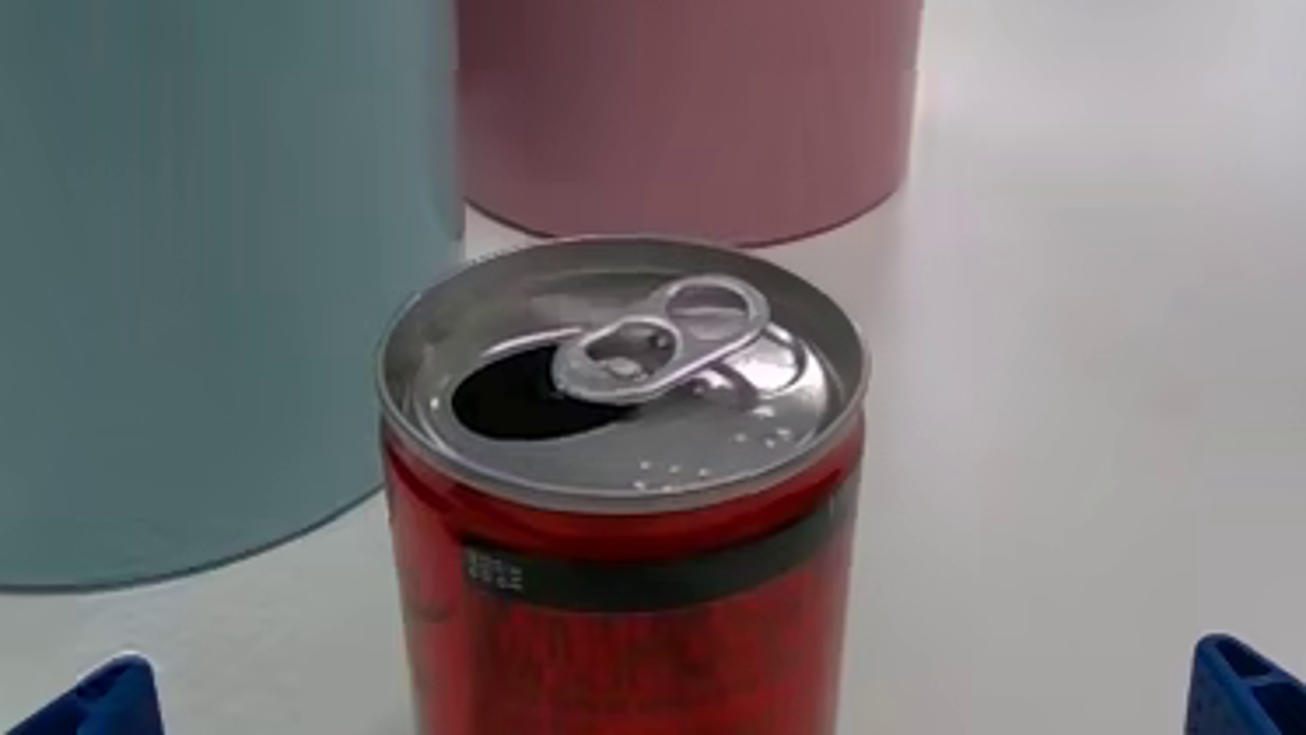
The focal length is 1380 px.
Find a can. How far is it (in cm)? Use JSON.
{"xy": [624, 540], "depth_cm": 12.7}
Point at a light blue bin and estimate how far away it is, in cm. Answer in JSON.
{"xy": [152, 50], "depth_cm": 21.8}
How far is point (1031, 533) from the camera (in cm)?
28.1
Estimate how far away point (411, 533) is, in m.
0.137
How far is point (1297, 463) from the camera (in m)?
0.302
